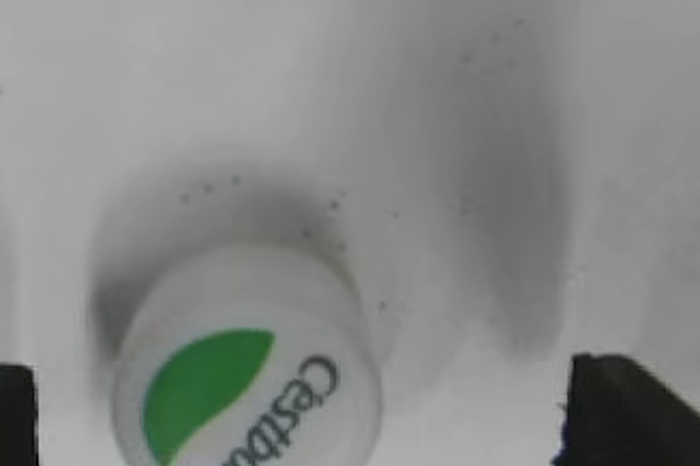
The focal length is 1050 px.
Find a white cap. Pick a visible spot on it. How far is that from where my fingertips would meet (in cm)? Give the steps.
Where the fingertips would meet: pixel (307, 439), depth: about 12.1 cm
White cap: pixel (249, 375), depth: about 11.4 cm
Forward = object depth - fingertip depth = 11.4 - 12.1 = -0.7 cm
Right of the fingertips: about -0.6 cm
Down from the fingertips: about -0.8 cm
Total distance = sqrt(forward^2 + right^2 + down^2) = sqrt((-0.7)^2 + (-0.6)^2 + (-0.8)^2) = 1.2 cm
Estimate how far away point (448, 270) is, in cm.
12.2
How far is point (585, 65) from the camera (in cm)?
11.2
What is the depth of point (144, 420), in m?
0.117
